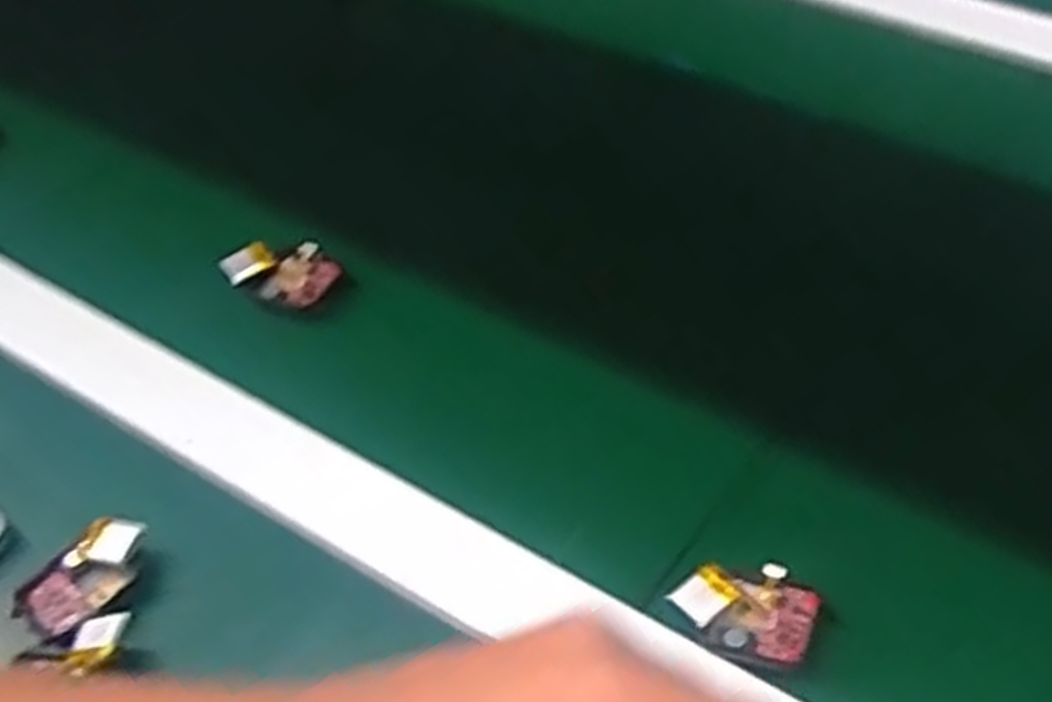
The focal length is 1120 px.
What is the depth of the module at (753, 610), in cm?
41.8
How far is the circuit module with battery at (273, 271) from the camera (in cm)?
54.7
